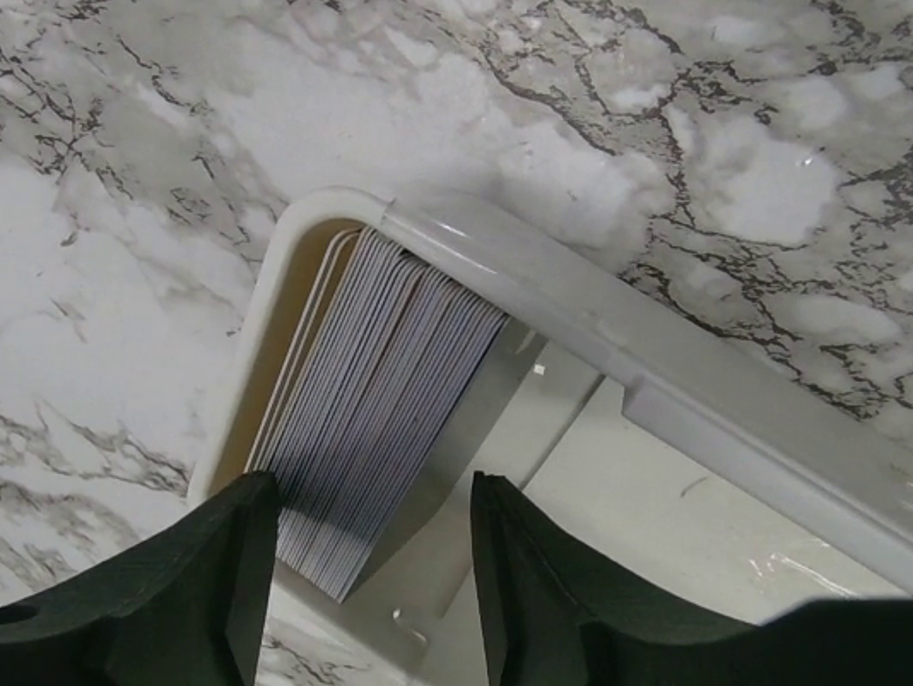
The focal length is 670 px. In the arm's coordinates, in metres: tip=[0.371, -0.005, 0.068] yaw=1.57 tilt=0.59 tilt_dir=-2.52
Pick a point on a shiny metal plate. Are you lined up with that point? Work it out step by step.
Shiny metal plate: pixel (395, 397)
Spot straight below the gripper: (373, 490)
Error right in the picture ≈ 0.009 m
Error up in the picture ≈ 0.027 m
Picture right, in the arm's axes = (cos(yaw), sin(yaw)) = (cos(1.57), sin(1.57)) = (0.001, 1.000)
Picture up, in the arm's axes = (-sin(yaw), cos(yaw)) = (-1.000, 0.001)
Move = error right × picture right + error up × picture up = 0.009 × (0.001, 1.000) + 0.027 × (-1.000, 0.001) = (-0.027, 0.009) m
New position = tip + move = (0.371, -0.005) + (-0.027, 0.009) = (0.344, 0.004) m
Length of the move = √((-0.027)² + 0.009²) = 0.028 m
Lined up (within 0.02 m)? 0.028 ≥ 0.02, so no
